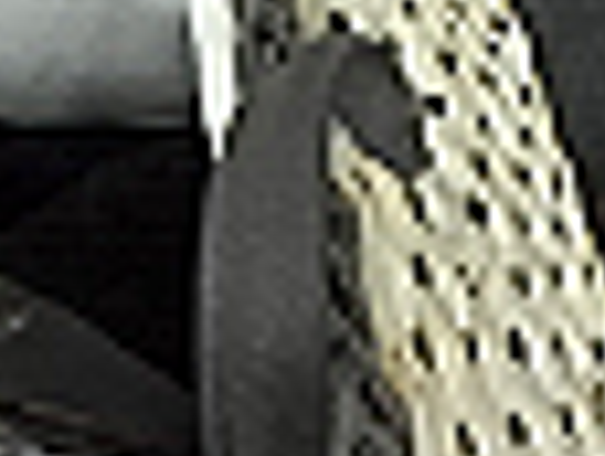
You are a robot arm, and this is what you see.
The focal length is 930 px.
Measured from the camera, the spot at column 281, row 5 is 17 cm away.
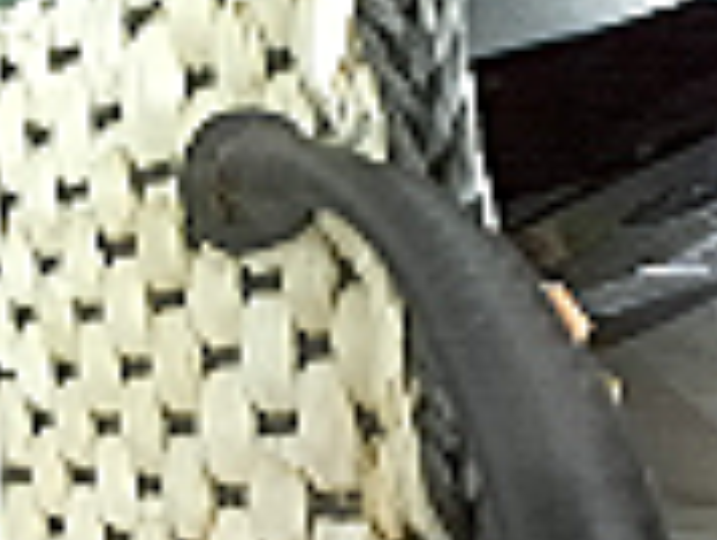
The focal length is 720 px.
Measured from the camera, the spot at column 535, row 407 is 7 cm away.
